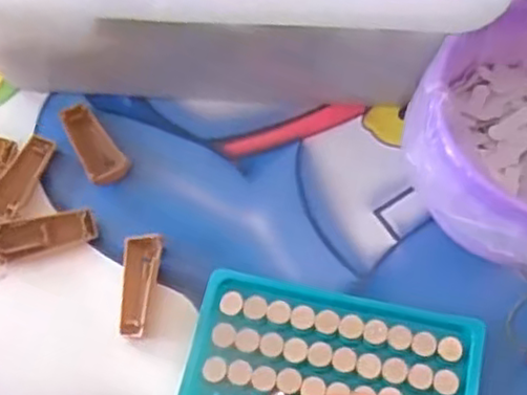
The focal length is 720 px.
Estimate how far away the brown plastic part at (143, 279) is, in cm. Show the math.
Edges: (144, 234), (133, 337)
True size ~ 5.1 cm
Apparent size = sqrt((144 - 133)**2 + (337 - 234)**2) = 104 px
Depth = focal length * true size / apparent size = 720 * 5.1 / 104 = 35.3 cm
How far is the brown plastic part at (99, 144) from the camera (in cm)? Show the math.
Edges: (62, 109), (118, 181)
True size ~ 4.8 cm
Apparent size = sqrt((118 - 62)**2 + (181 - 109)**2) = 91 px
Depth = focal length * true size / apparent size = 720 * 4.8 / 91 = 38.0 cm
